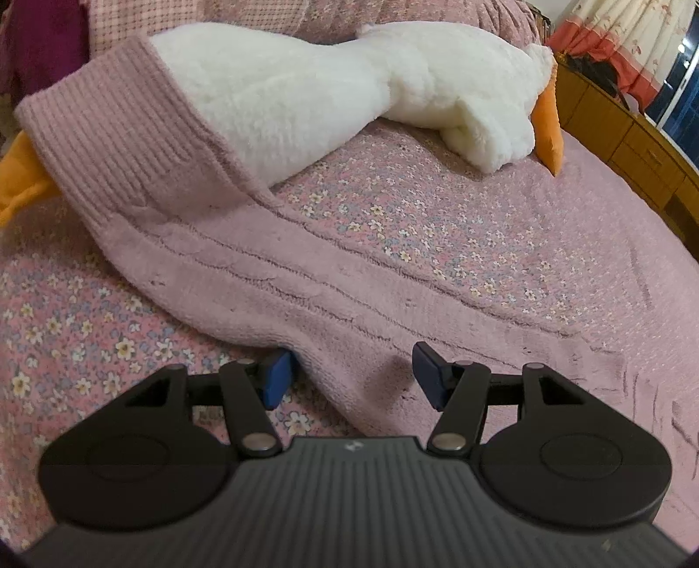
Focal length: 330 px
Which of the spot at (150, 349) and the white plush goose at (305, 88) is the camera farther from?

the white plush goose at (305, 88)

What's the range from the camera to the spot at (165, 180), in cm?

13.6 cm

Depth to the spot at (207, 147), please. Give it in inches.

5.5 in

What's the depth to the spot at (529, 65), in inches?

17.8 in

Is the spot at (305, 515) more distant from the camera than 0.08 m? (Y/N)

N

